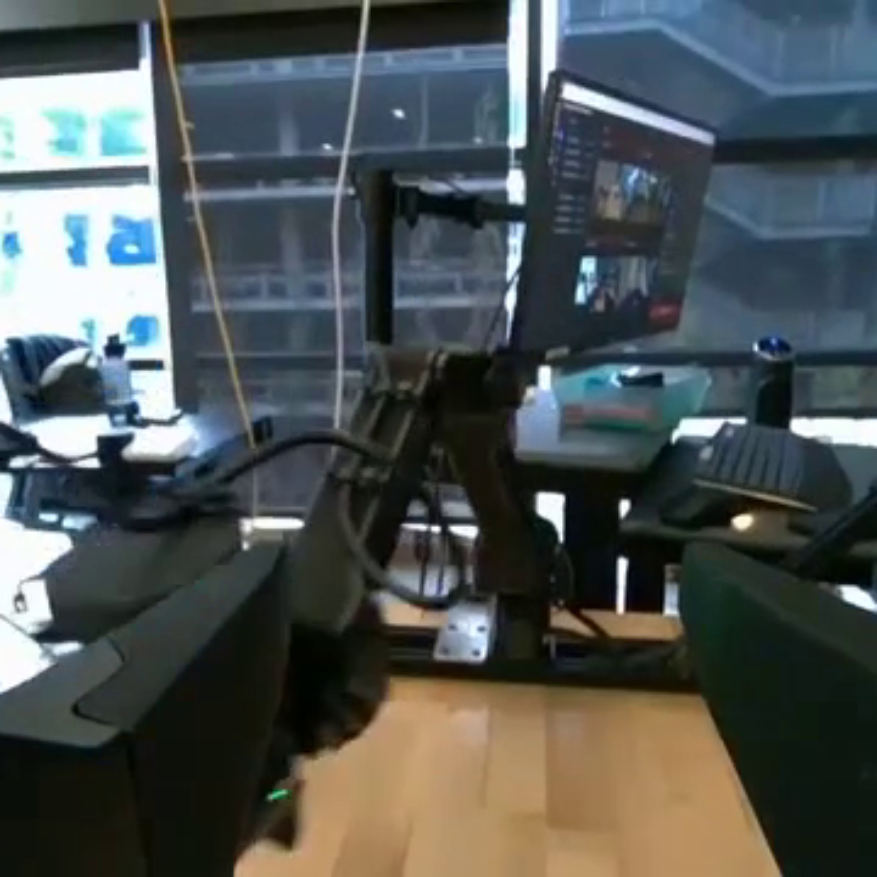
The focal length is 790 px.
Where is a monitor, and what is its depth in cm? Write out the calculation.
Location: (619, 159)
Opposite edges: (582, 348), (632, 99)
Size in pixels = sqrt((632 - 582)**2 + (348 - 99)**2) = 254 px
True size ~ 36.3 cm
Distance = focal length * true size / size in pixels = 790 * 36.3 / 254 = 112.9 cm
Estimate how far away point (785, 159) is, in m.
3.274
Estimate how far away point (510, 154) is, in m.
3.360
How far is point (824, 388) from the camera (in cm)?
341.2
